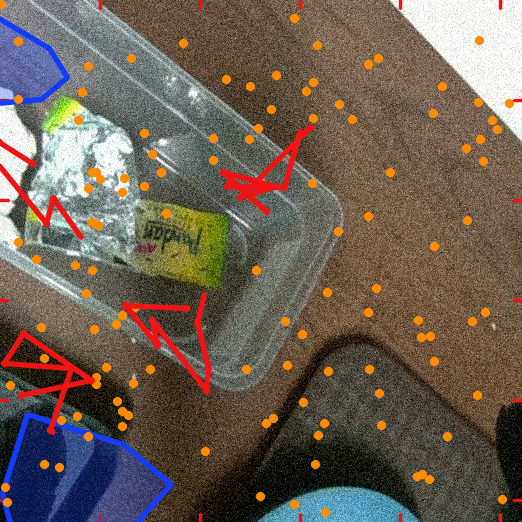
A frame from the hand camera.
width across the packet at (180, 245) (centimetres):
6.4
